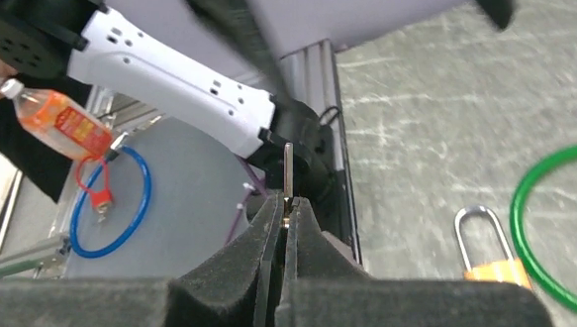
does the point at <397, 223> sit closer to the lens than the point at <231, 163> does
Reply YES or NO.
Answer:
YES
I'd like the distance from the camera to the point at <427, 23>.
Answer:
about 25.8 inches
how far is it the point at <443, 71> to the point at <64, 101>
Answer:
about 25.8 inches
